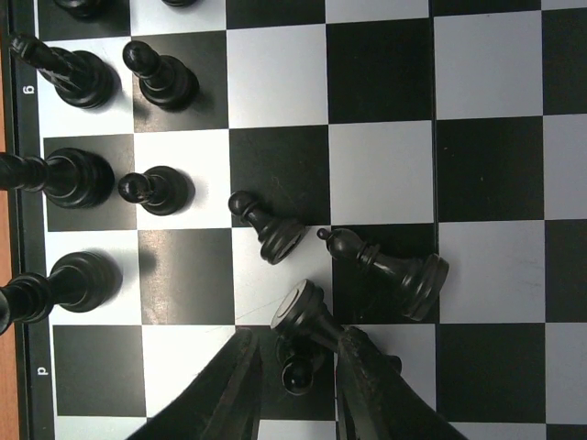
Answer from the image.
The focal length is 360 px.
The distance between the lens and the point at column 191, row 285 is 0.117m.
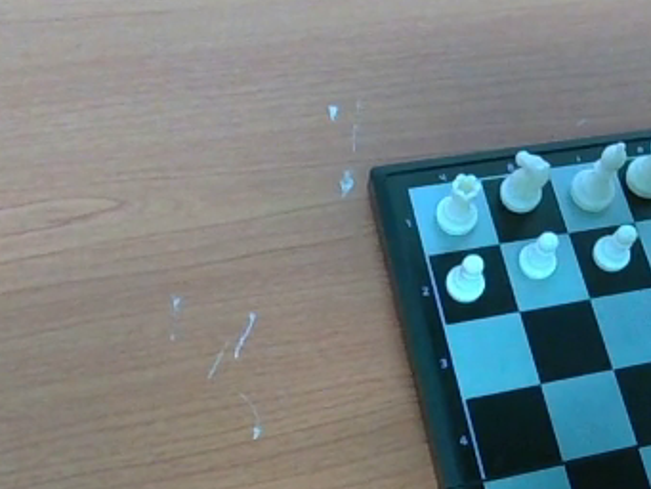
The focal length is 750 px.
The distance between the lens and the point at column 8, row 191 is 0.340m.
